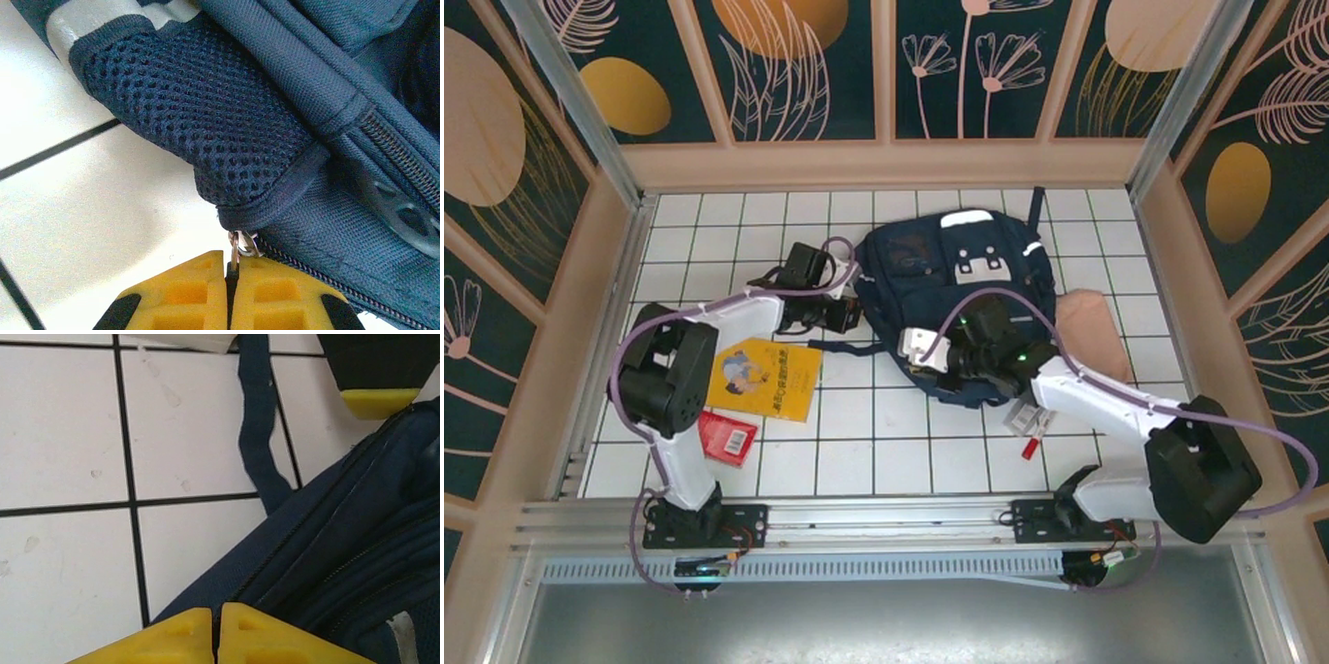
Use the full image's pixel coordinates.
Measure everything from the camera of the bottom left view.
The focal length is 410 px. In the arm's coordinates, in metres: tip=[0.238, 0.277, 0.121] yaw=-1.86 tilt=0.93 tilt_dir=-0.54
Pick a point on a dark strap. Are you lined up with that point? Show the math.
Dark strap: pixel (257, 401)
Going straight down, the gripper lands at: (139, 647)
Gap right in the picture ≈ 0.067 m
Gap up in the picture ≈ 0.144 m
Picture right, in the arm's axes = (cos(yaw), sin(yaw)) = (cos(-1.86), sin(-1.86)) = (-0.285, -0.958)
Picture up, in the arm's axes = (-sin(yaw), cos(yaw)) = (0.958, -0.285)
Move = gap right * picture right + gap up * picture up = 0.067 * (-0.285, -0.958) + 0.144 * (0.958, -0.285) = (0.119, -0.105) m
Target = tip + move = (0.238, 0.277) + (0.119, -0.105) = (0.357, 0.172) m
Length of the move = sqrt(0.119^2 + (-0.105)^2) = 0.159 m
Lined up (within 0.02 m)? 0.159 >= 0.02, so no
